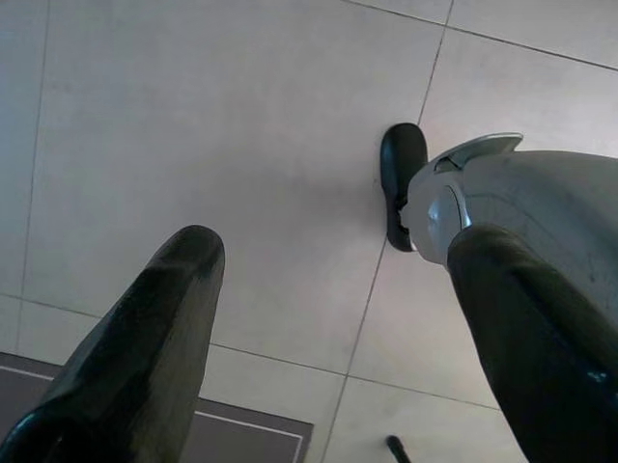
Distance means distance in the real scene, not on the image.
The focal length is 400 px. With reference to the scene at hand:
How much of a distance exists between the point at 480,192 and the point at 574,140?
45.7 cm

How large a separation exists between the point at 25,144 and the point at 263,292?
16.74 inches

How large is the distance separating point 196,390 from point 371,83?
54.3 centimetres

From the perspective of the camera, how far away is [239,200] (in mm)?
593

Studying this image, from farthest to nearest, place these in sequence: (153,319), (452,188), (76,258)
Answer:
(76,258)
(452,188)
(153,319)

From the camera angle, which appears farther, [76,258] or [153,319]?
[76,258]

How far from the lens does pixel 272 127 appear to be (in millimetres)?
571

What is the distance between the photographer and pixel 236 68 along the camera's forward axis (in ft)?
1.819

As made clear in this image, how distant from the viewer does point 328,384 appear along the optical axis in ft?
2.178

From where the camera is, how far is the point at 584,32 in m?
0.549

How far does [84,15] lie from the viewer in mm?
556

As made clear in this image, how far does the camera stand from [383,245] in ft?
1.993

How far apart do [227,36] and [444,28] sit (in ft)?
0.997

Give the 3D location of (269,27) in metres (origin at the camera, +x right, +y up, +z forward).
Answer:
(-0.059, 0.283, 0.544)

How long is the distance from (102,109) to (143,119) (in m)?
0.062

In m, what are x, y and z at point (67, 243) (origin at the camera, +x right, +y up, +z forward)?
(-0.394, -0.021, 0.629)

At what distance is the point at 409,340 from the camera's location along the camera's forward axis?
2.104 ft

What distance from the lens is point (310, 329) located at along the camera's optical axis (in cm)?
64.4

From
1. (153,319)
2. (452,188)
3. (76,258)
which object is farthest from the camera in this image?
(76,258)

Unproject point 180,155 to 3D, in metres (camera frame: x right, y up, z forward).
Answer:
(-0.196, 0.111, 0.583)

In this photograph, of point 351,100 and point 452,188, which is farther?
point 351,100

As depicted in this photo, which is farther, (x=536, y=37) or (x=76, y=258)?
(x=76, y=258)

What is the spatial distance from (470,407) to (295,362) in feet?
1.003
